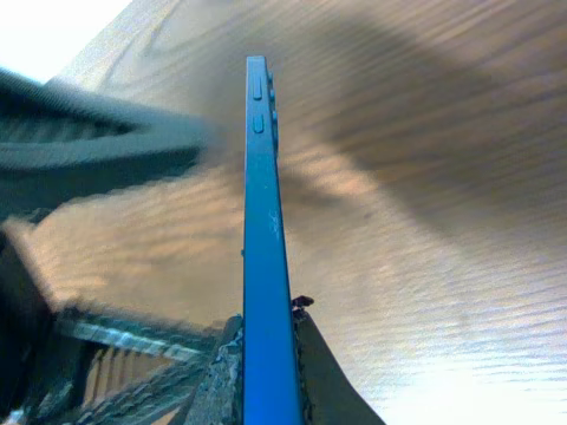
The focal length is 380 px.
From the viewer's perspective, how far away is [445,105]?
24.3 cm

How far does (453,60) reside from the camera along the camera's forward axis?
24.6 centimetres

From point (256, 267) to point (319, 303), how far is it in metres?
0.192

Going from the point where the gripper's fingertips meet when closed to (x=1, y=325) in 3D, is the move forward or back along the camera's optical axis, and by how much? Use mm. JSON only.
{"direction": "forward", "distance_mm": 36}

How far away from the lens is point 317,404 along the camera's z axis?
2.32 inches

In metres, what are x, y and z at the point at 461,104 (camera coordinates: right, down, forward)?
(0.108, -0.066, 0.239)

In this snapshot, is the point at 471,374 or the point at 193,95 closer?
the point at 471,374

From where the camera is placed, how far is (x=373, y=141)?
0.265m

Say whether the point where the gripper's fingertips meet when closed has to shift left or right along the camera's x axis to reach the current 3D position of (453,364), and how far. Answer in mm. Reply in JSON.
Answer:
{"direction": "right", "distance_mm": 99}

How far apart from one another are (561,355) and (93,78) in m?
0.546

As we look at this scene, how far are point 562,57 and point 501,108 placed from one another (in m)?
0.037

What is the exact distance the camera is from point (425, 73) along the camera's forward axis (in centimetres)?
25.4

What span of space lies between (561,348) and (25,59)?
0.672m

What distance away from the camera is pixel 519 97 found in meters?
0.222

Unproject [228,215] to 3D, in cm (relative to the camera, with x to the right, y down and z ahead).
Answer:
(-4.7, 0.2, 32.3)

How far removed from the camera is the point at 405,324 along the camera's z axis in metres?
0.234

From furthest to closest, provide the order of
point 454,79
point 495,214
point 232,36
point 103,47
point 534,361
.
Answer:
1. point 103,47
2. point 232,36
3. point 454,79
4. point 495,214
5. point 534,361

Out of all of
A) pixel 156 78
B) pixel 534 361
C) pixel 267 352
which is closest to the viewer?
pixel 267 352

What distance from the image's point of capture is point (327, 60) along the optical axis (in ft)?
0.973

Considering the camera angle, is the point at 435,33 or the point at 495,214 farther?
the point at 435,33

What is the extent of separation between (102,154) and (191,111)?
0.315 meters

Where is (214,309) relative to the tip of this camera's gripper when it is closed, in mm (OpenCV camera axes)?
(-51, 46, 219)

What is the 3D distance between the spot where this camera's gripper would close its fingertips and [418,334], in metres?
0.163

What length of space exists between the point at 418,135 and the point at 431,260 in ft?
0.261

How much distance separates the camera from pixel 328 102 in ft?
0.950

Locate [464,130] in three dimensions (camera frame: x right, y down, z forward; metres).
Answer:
(0.108, -0.049, 0.235)

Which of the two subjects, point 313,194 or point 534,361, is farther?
point 313,194
